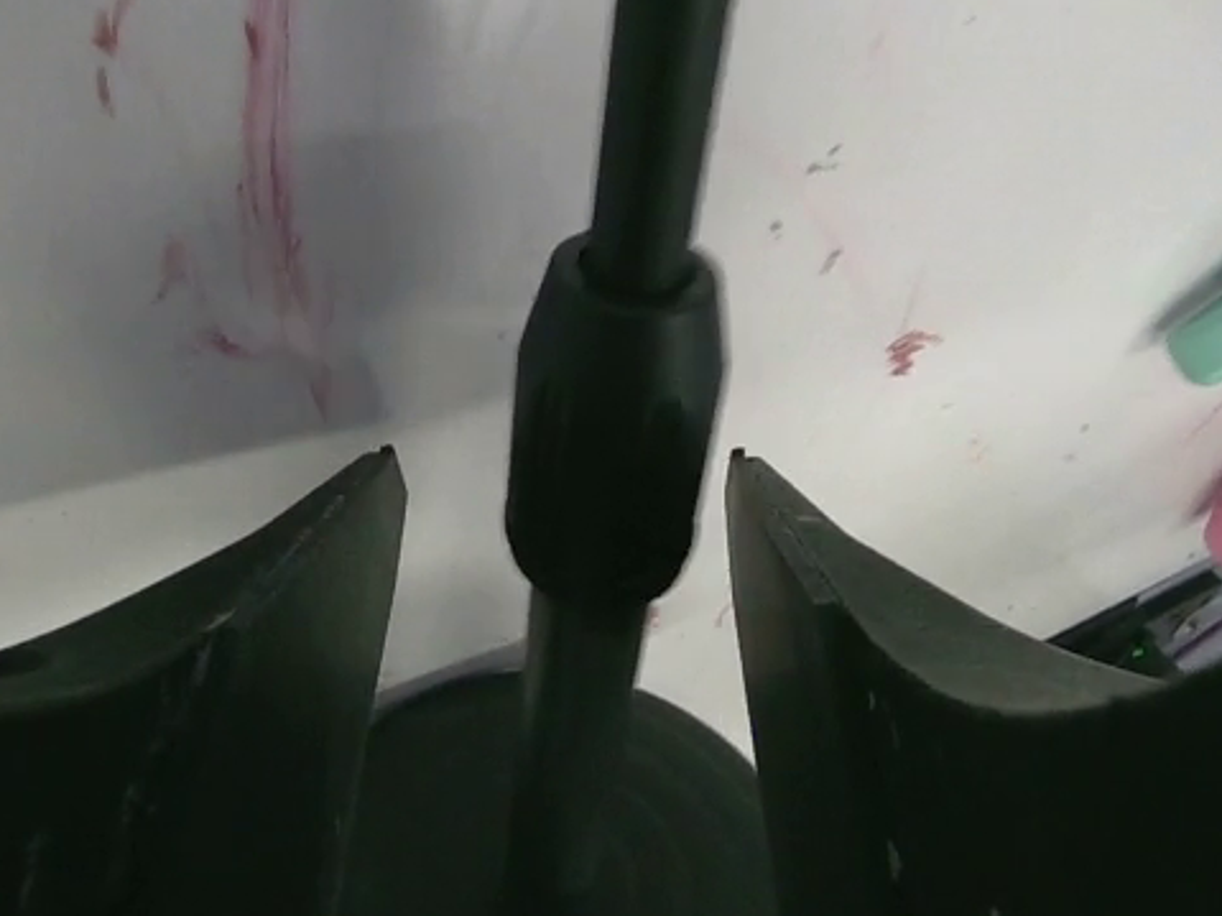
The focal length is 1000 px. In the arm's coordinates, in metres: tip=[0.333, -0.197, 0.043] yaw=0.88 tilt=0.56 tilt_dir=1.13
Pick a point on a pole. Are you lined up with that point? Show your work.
Pole: at (626, 343)
Where the gripper would land: (487, 377)
Offset right in the picture ≈ -0.003 m
Offset up in the picture ≈ 0.048 m
Picture right, in the arm's axes = (cos(yaw), sin(yaw)) = (cos(0.88), sin(0.88)) = (0.637, 0.771)
Picture up, in the arm's axes = (-sin(yaw), cos(yaw)) = (-0.771, 0.637)
Move = offset right * picture right + offset up * picture up = -0.003 * (0.637, 0.771) + 0.048 * (-0.771, 0.637) = (-0.039, 0.028) m
New position = tip + move = (0.333, -0.197) + (-0.039, 0.028) = (0.294, -0.169) m
Length of the move = sqrt((-0.039)^2 + 0.028^2) = 0.048 m
Lined up (within 0.02 m)? 0.048 >= 0.02, so no
